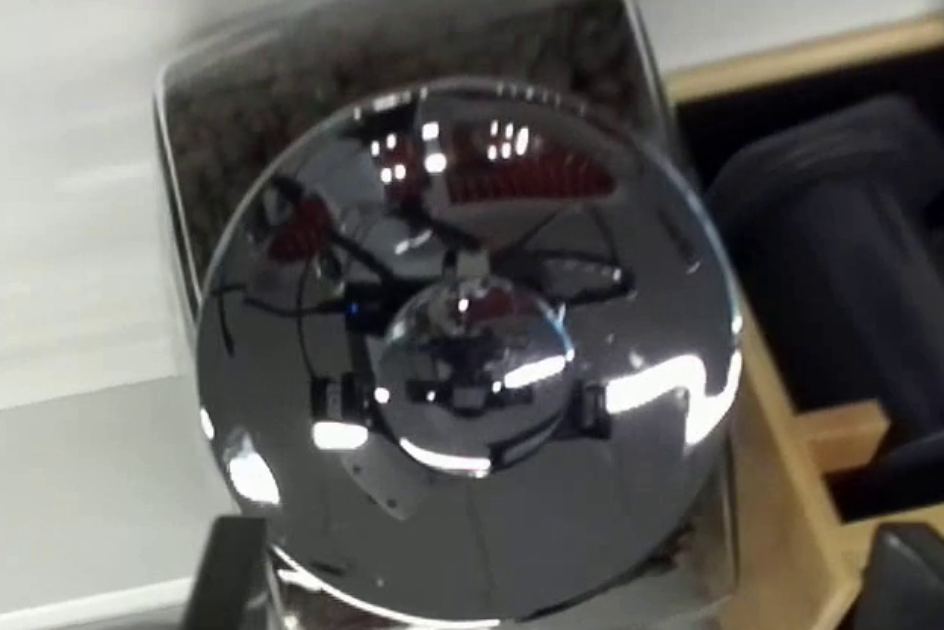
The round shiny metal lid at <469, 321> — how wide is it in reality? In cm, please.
12.4cm
